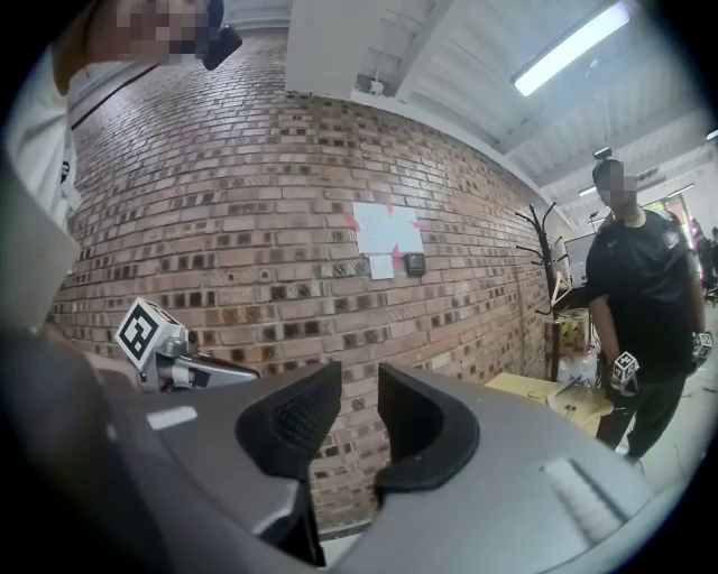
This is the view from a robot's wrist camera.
Prompt: What's the distance between the spot at x=212, y=316 and the spot at x=496, y=278 (inches)?
Response: 53 in

Prompt: How far is the spot at x=357, y=168 located from the spot at x=245, y=173 (inches)?
Response: 18 in

Prompt: From the camera's point of view, which is nearer: the spot at x=212, y=316 or the spot at x=415, y=239?
Response: the spot at x=212, y=316

Prompt: Estimate the camera's range to the spot at x=432, y=197. [inches]
Response: 30 in

Prompt: Work out how far the spot at x=364, y=312 is from the camera's viewpoint. [inches]
Response: 23 in

Prompt: Which of these two is further from the camera: the spot at x=496, y=278, the spot at x=245, y=173?
Response: the spot at x=496, y=278

Prompt: Camera distance of the spot at x=357, y=168 (inches)?
Response: 26 in

